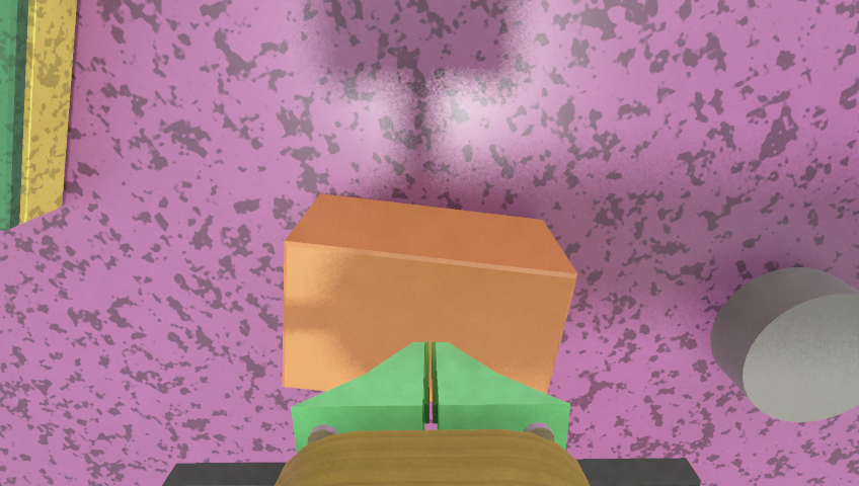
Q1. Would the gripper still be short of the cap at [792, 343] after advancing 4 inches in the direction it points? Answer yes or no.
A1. No

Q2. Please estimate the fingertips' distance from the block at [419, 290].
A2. 0.7 inches

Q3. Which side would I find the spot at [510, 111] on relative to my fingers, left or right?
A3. Right

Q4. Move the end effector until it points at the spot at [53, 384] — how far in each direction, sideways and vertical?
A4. Left: 6.5 inches, down: 2.3 inches

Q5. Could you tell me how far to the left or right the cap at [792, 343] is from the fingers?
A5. Right: 5.2 inches

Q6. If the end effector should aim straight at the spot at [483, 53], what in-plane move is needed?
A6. Right: 0.7 inches, up: 3.0 inches

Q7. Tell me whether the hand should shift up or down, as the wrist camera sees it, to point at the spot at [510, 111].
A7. Up

